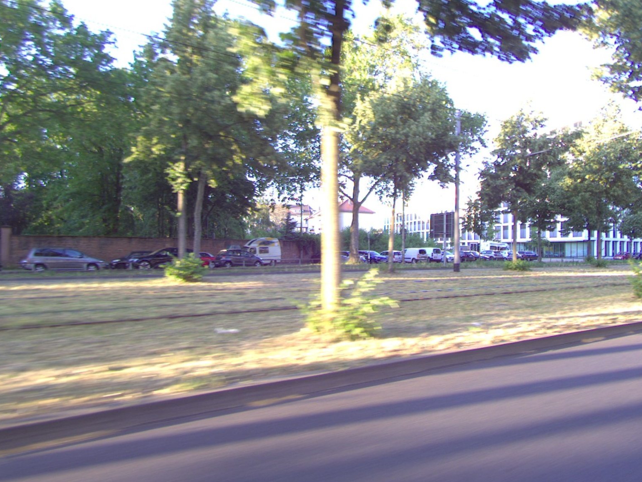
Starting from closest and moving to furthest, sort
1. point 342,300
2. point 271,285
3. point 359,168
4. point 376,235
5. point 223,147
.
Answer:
point 342,300
point 271,285
point 223,147
point 359,168
point 376,235

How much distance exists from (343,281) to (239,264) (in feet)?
80.0

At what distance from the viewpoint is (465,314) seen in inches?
328

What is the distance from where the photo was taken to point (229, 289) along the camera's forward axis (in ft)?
41.8

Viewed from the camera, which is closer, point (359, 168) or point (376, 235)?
point (359, 168)

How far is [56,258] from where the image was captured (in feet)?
81.6

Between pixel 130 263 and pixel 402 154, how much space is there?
741 inches

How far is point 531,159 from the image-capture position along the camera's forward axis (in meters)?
23.4

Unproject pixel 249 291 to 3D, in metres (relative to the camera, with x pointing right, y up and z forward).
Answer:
(-2.06, -1.40, 11.89)

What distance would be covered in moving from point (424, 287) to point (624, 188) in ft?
81.5

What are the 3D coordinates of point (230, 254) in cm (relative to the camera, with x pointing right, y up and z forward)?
(-678, -97, 3071)

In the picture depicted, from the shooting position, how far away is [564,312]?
27.1ft

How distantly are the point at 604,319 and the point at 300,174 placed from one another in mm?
26467

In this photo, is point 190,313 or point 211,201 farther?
point 211,201

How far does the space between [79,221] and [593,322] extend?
4087cm

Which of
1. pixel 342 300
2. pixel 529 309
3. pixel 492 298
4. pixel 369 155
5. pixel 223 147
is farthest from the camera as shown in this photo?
pixel 369 155

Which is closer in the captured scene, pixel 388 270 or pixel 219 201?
pixel 388 270

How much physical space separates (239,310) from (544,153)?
2159 centimetres

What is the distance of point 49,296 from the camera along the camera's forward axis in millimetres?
10455

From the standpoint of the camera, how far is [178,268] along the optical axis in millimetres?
14593

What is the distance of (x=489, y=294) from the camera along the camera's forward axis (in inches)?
472

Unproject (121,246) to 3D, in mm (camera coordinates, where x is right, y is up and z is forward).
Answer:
(-17020, -471, 35279)

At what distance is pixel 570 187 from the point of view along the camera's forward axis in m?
29.4
